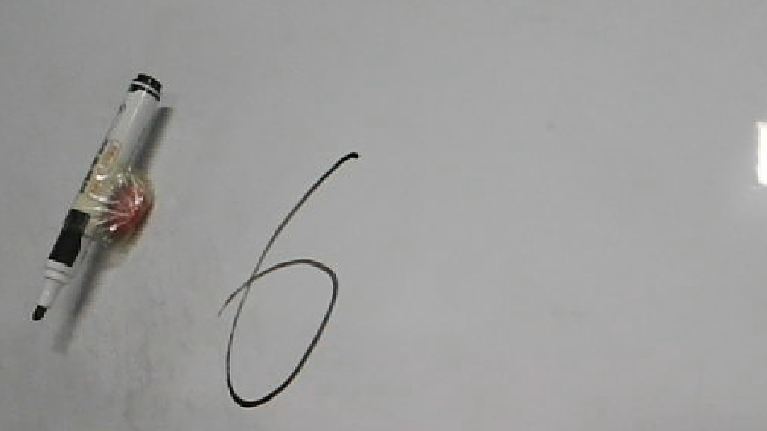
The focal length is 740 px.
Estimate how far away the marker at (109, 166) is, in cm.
38.7
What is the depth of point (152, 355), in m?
0.366
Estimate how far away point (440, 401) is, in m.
0.286
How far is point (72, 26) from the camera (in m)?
0.491
